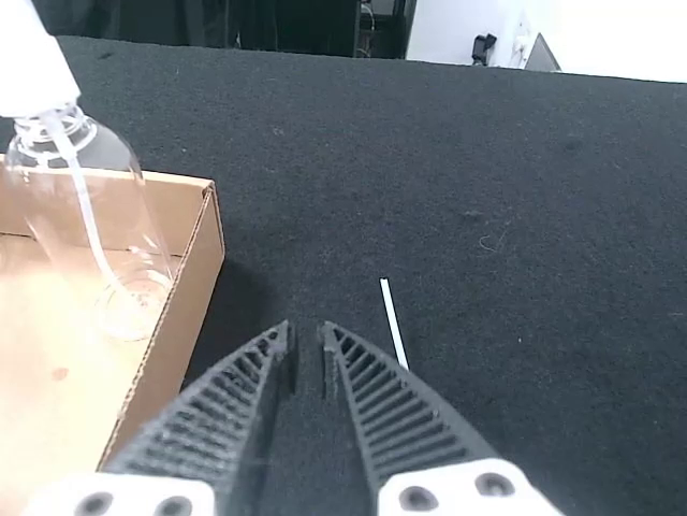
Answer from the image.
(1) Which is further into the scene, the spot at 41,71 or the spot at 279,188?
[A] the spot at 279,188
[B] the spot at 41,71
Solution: [A]
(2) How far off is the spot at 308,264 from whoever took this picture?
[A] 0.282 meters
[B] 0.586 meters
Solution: [A]
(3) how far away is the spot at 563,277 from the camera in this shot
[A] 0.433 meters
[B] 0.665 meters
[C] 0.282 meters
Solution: [C]
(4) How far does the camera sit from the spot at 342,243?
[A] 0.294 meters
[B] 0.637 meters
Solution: [A]
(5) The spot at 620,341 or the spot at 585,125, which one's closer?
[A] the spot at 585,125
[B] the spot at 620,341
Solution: [B]
